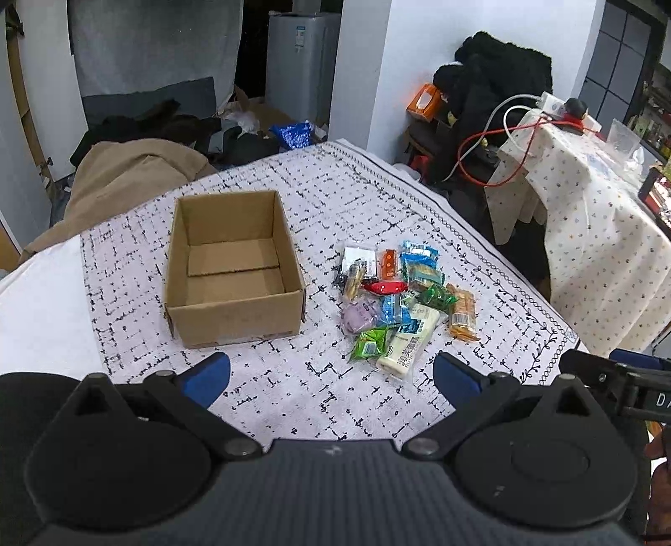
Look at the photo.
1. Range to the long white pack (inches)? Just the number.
14.7
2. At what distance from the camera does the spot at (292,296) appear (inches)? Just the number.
12.8
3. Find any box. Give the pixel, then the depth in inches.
(235,269), 17.7 in
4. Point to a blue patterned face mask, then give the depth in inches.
No blue patterned face mask in view
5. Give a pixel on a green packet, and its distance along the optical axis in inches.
(369,342), 14.3 in
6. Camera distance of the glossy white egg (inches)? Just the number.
No glossy white egg in view
